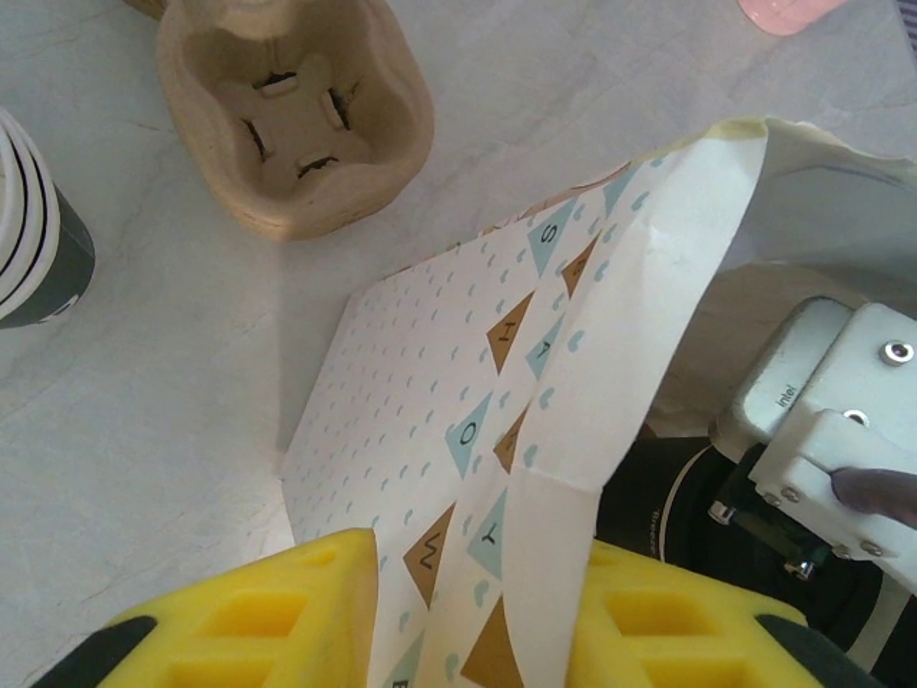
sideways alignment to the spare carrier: left by 3 inches
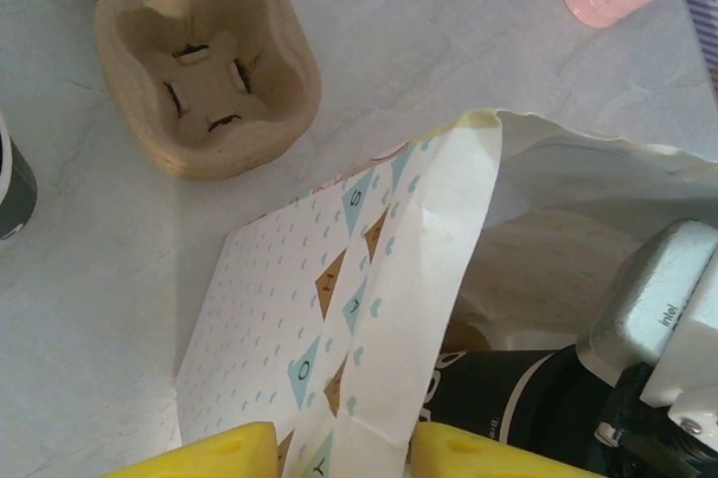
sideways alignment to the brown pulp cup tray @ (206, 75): left by 3 inches
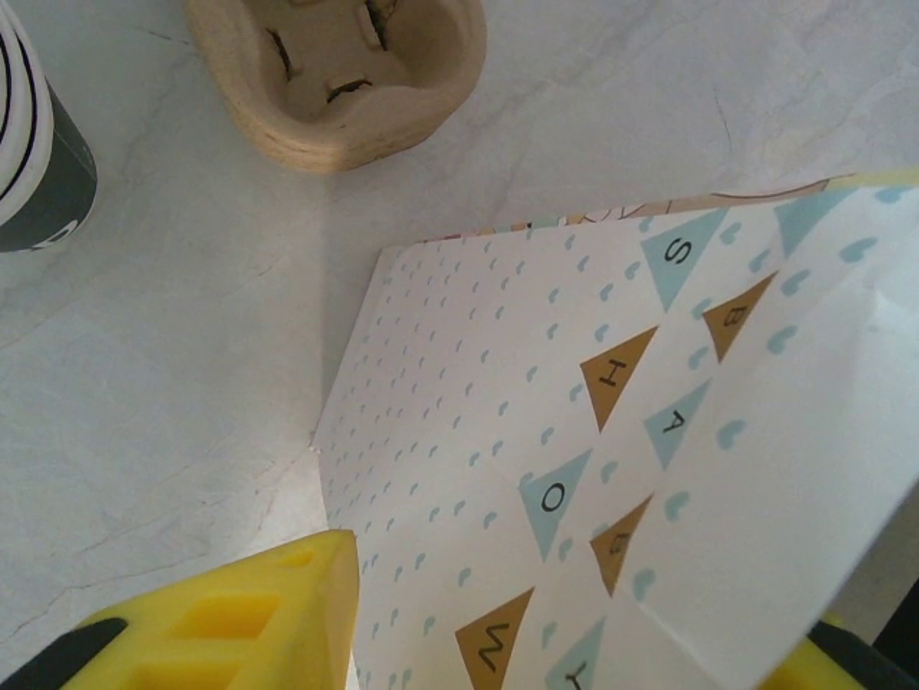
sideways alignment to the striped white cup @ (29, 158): left by 5 inches
